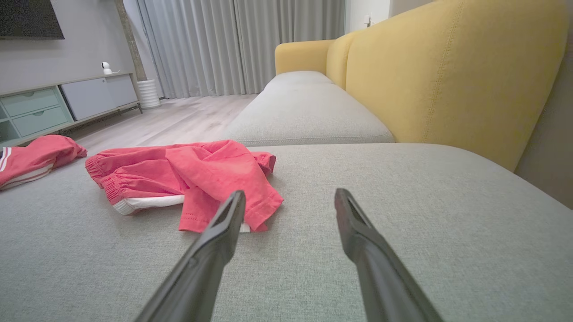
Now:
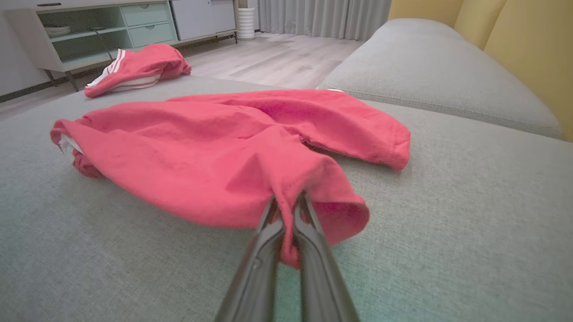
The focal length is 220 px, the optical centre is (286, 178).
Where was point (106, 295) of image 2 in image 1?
out of view
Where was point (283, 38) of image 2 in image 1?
[189, 101]
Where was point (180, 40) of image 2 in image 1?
[76, 120]
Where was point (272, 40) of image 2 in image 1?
[178, 104]
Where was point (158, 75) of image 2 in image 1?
[51, 164]
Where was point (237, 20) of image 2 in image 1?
[137, 92]
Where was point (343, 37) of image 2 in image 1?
[245, 93]
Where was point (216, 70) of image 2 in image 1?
[122, 142]
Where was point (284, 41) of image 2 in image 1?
[191, 104]
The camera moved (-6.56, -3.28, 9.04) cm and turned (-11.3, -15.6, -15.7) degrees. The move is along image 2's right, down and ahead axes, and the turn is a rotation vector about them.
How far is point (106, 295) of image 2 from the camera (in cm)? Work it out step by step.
Same point in image 1: out of view, so can't triangulate
Estimated depth ≈ 14.0 cm
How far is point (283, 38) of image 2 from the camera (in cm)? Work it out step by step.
Same point in image 1: (189, 101)
Lens distortion: small
With the camera's turn undone = (189, 101) rotated by (11.3, 15.6, 15.7) degrees = (278, 39)
Disparity in x = 278 − 283 = -5 px, too small to triangulate
Estimated depth ≈ 318.2 cm
